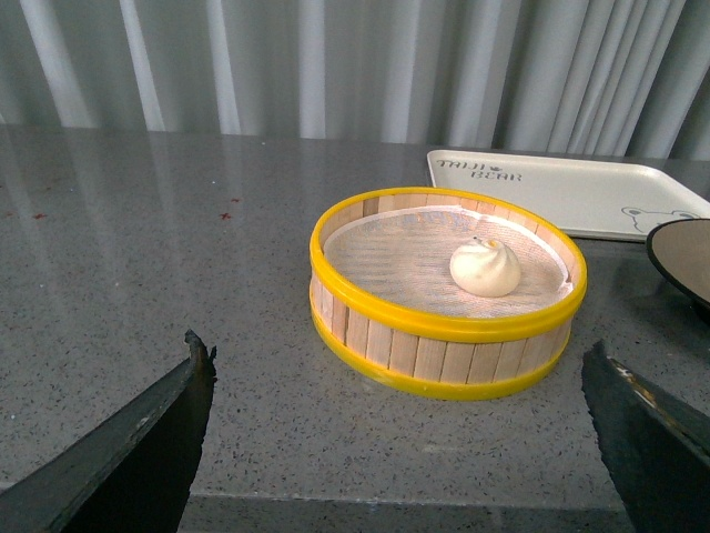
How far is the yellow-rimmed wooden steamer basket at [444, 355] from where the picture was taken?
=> 28 centimetres
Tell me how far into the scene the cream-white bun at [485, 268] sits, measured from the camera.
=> 35 centimetres
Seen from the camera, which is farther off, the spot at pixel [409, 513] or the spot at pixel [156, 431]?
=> the spot at pixel [409, 513]
